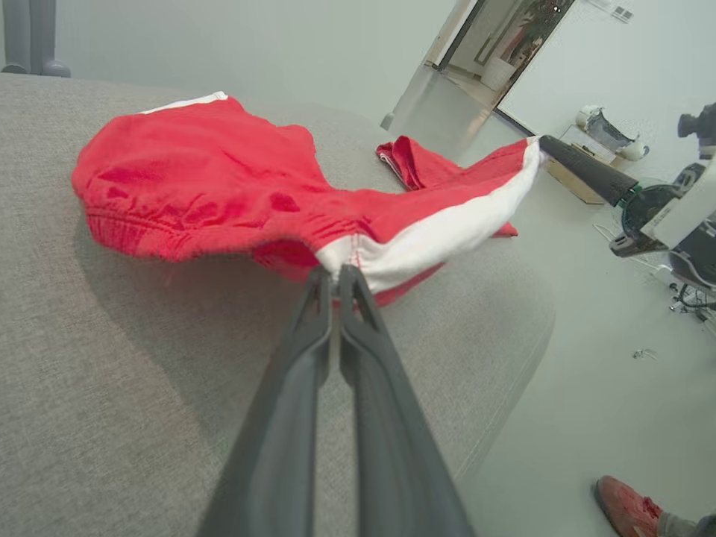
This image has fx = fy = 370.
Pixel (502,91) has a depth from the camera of 4.20 meters.
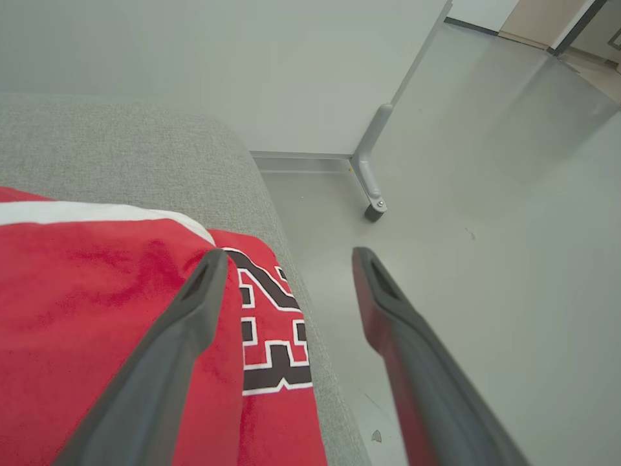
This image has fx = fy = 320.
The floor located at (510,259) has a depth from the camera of 1.00 meters.
